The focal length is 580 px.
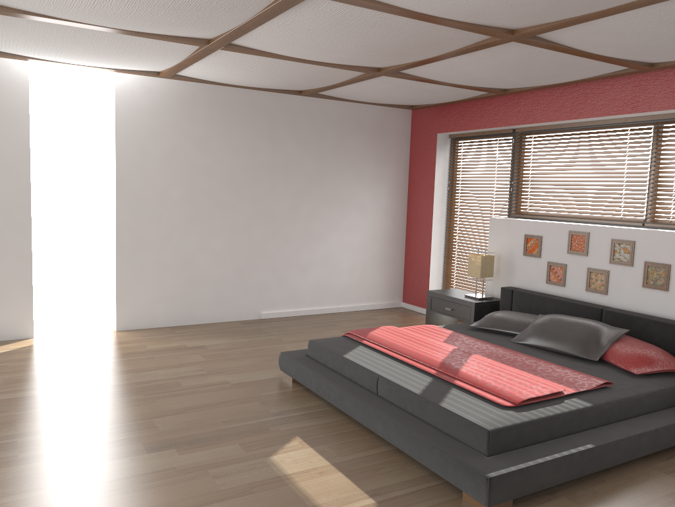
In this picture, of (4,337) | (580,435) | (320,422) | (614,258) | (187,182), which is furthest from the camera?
(187,182)

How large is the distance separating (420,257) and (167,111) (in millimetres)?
3281

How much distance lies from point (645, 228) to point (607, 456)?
2.43 meters

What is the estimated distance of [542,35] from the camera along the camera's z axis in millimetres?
3544

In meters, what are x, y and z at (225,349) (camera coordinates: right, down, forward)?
(-0.98, 0.84, 5.10)

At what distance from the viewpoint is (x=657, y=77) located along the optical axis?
446 centimetres

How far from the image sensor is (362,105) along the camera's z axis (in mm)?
6706

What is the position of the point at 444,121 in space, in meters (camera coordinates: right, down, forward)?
(1.20, -1.48, 6.56)

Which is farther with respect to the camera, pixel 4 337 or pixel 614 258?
pixel 4 337

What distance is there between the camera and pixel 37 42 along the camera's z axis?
13.1 feet

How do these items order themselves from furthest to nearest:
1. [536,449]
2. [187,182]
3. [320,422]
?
[187,182] → [320,422] → [536,449]

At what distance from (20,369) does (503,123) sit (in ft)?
15.7

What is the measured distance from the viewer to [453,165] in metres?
6.70

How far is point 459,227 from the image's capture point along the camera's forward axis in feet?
21.8

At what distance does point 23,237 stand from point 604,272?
494 centimetres

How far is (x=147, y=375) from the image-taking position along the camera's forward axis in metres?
4.32

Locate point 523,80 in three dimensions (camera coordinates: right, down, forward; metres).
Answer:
(1.45, -1.35, 4.57)

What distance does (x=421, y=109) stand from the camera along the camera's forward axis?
6906 millimetres

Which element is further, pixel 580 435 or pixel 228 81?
pixel 228 81

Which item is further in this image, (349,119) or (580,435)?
(349,119)

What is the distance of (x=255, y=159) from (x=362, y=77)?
1695 millimetres

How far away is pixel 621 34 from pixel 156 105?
13.2 ft

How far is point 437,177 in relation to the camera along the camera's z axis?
674 centimetres
